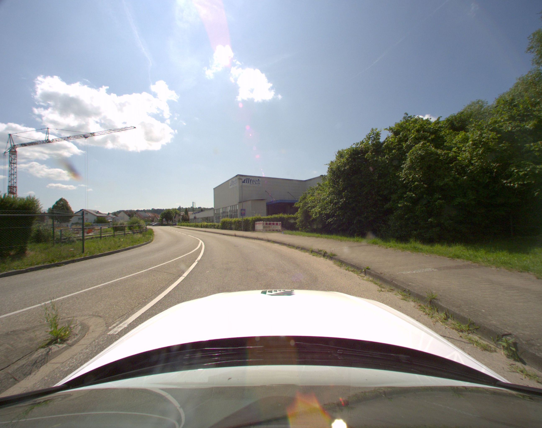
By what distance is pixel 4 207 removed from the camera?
8.22 metres

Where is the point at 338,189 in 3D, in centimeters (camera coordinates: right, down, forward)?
(411, -150, 1309)

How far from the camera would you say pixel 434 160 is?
344 inches

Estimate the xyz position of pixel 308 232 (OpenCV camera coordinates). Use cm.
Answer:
(273, 162, 1650)

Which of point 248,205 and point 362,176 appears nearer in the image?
point 362,176

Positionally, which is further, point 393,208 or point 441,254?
point 393,208

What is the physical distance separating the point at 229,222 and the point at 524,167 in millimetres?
28215

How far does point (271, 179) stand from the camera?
38.4 meters

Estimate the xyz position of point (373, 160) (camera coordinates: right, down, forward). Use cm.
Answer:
(516, -271, 1065)

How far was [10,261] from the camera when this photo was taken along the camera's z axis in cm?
757

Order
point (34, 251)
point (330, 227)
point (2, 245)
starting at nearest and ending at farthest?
point (2, 245), point (34, 251), point (330, 227)

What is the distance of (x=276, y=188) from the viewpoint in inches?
1535

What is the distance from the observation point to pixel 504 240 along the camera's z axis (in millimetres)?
8522

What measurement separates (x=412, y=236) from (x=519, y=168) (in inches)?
169

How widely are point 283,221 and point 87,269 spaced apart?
19.2 metres

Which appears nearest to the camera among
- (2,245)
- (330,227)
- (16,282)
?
(16,282)

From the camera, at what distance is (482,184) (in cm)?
798

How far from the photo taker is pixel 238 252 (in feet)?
30.5

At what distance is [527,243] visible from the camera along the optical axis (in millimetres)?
7231

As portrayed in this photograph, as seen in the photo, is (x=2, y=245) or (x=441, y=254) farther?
(x=2, y=245)

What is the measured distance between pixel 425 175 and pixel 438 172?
1.46ft

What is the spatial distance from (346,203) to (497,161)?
255 inches

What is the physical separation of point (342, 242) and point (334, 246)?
1.16m
